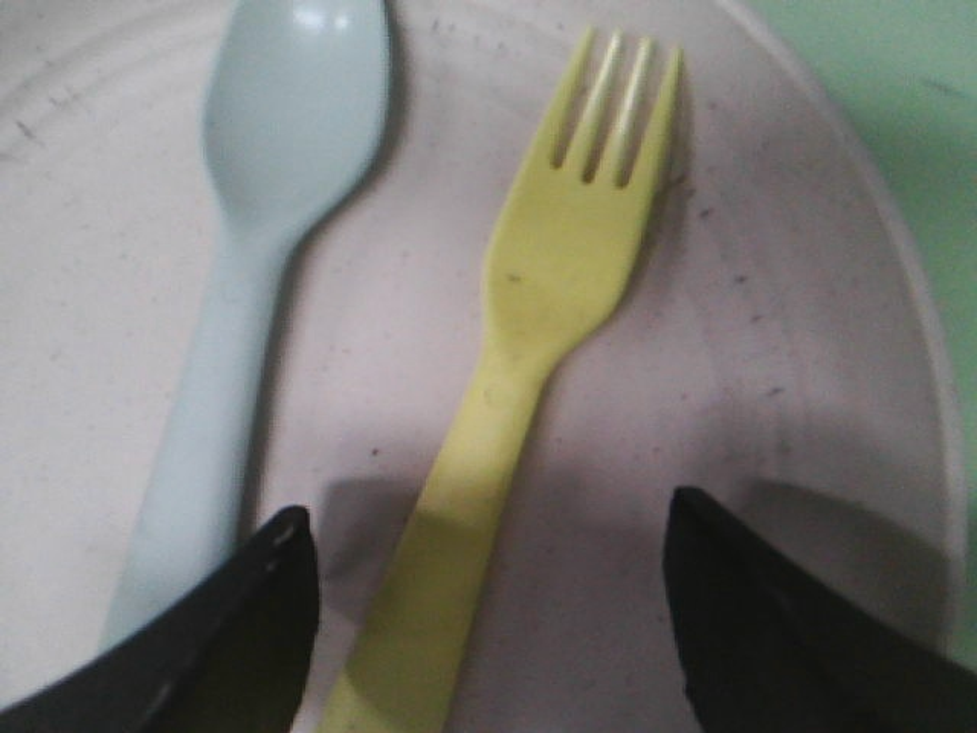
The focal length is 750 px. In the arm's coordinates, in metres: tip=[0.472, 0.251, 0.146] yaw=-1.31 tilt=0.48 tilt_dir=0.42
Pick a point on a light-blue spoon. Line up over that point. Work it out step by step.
Light-blue spoon: at (296, 103)
Spot straight below the gripper: (509, 540)
Offset right in the picture ~ -0.036 m
Offset up in the picture ~ 0.079 m
Picture right, in the arm's axes = (cos(yaw), sin(yaw)) = (cos(-1.31), sin(-1.31)) = (0.258, -0.966)
Picture up, in the arm's axes = (-sin(yaw), cos(yaw)) = (0.966, 0.258)
Move = offset right * picture right + offset up * picture up = -0.036 * (0.258, -0.966) + 0.079 * (0.966, 0.258) = (0.067, 0.055) m
New position = tip + move = (0.472, 0.251) + (0.067, 0.055) = (0.539, 0.306) m
Length of the move = sqrt(0.067**2 + 0.055**2) = 0.087 m
Lined up to begin with (within 0.02 m)? 0.087 >= 0.02, so no
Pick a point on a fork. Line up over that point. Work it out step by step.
Fork: at (571, 225)
Spot straight below the gripper: (509, 540)
Offset right in the picture ~ 0.013 m
Offset up in the picture ~ 0.055 m
Picture right, in the arm's axes = (cos(yaw), sin(yaw)) = (cos(-1.31), sin(-1.31)) = (0.258, -0.966)
Picture up, in the arm's axes = (-sin(yaw), cos(yaw)) = (0.966, 0.258)
Move = offset right * picture right + offset up * picture up = 0.013 * (0.258, -0.966) + 0.055 * (0.966, 0.258) = (0.056, 0.002) m
New position = tip + move = (0.472, 0.251) + (0.056, 0.002) = (0.528, 0.253) m
Length of the move = sqrt(0.056**2 + 0.002**2) = 0.056 m
Lined up to begin with (within 0.02 m)? 0.056 >= 0.02, so no
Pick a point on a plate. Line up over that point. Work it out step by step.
Plate: at (768, 370)
Spot straight below the gripper: (509, 540)
Offset right in the picture ~ 0.046 m
Offset up in the picture ~ 0.029 m
Picture right, in the arm's axes = (cos(yaw), sin(yaw)) = (cos(-1.31), sin(-1.31)) = (0.258, -0.966)
Picture up, in the arm's axes = (-sin(yaw), cos(yaw)) = (0.966, 0.258)
Move = offset right * picture right + offset up * picture up = 0.046 * (0.258, -0.966) + 0.029 * (0.966, 0.258) = (0.040, -0.037) m
New position = tip + move = (0.472, 0.251) + (0.040, -0.037) = (0.512, 0.214) m
Length of the move = sqrt(0.040**2 + (-0.037)**2) = 0.054 m
Lined up to begin with (within 0.02 m)? 0.054 >= 0.02, so no
